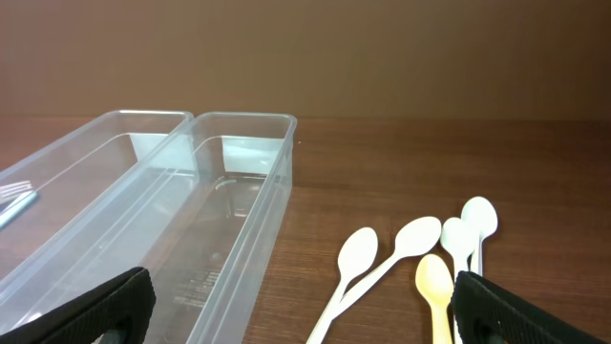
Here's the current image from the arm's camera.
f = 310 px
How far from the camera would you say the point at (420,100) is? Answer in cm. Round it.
~58cm
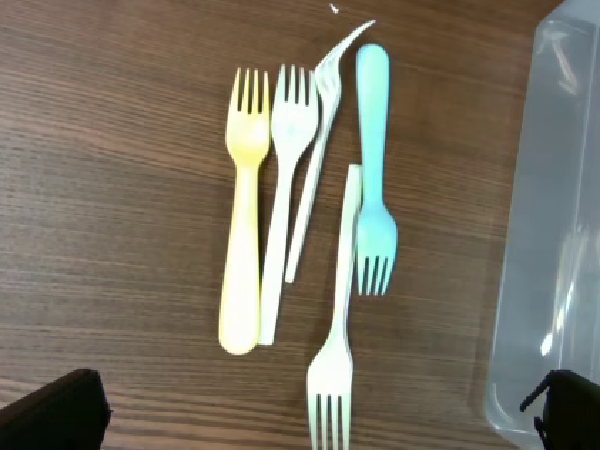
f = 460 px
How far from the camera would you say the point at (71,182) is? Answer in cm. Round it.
~25cm
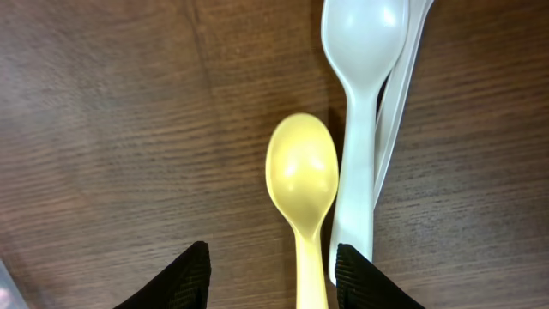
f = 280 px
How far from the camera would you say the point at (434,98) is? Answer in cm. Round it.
~13cm
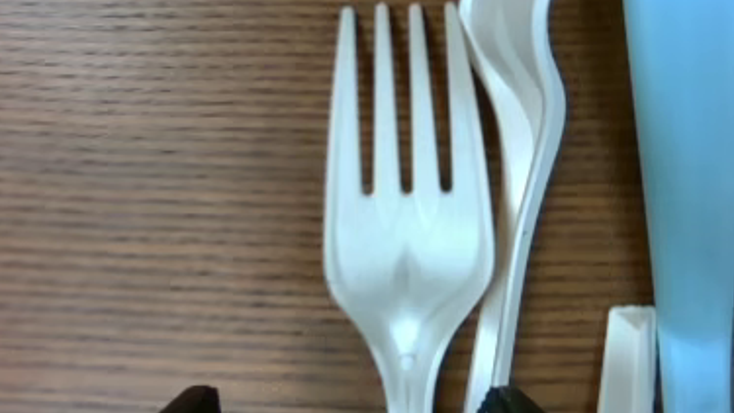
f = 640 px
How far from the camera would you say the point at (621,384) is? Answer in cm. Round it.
~12cm
